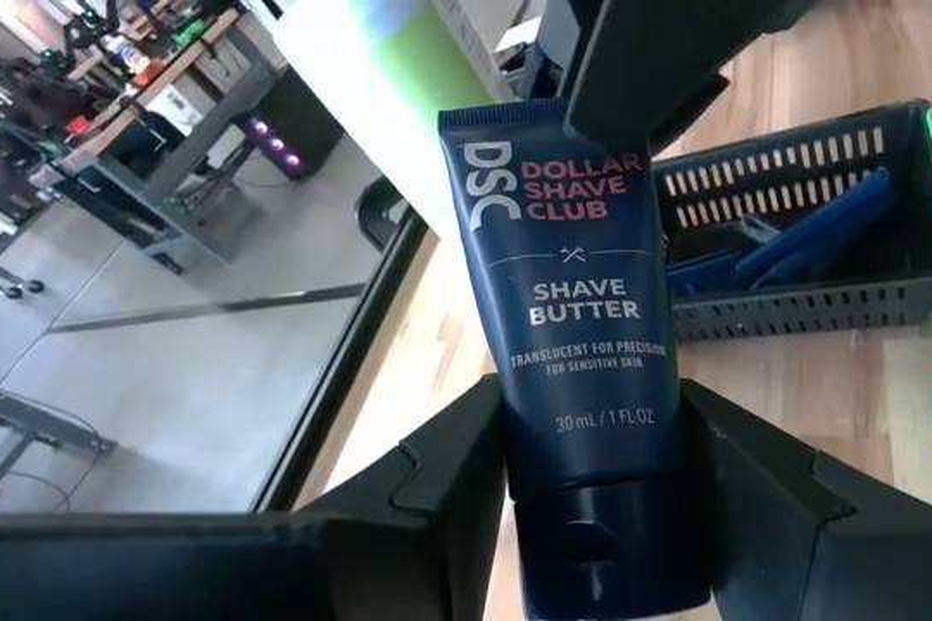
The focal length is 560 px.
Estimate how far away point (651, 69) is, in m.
0.088
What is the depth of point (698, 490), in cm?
9.0
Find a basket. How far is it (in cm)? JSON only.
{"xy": [774, 175], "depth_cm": 32.1}
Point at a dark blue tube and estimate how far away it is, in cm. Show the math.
Pixel: (556, 206)
Edges: (499, 372), (672, 341)
Size in pixels = √((672 − 499)² + (372 − 341)²) = 176 px
True size ≈ 3.0 cm
Depth = focal length × true size / size in pixels = 560 × 3.0 / 176 = 9.5 cm
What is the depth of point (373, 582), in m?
0.042
